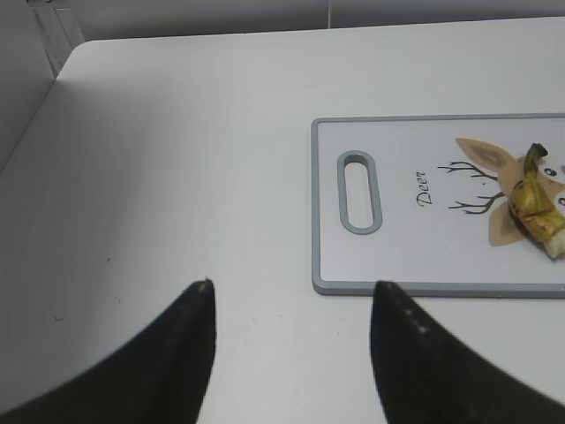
Compared to the spot at pixel (551,337), how much farther from the lens is the spot at pixel (444,86)? Roughly is fine. 8 in
Compared to the spot at pixel (82,365), how much farther from the lens is the spot at pixel (493,27)? Roughly is fine. 11 in
Compared to the spot at pixel (432,162), how much farther from the lens is the spot at pixel (297,48)? Roughly is fine. 6 in
Q: distance between the spot at pixel (432,162) and the spot at pixel (551,337)? Roughly is fine. 8 in
Measure the spot at pixel (493,27) to the spot at pixel (228,172), straight line. Roughly is fine. 18 in
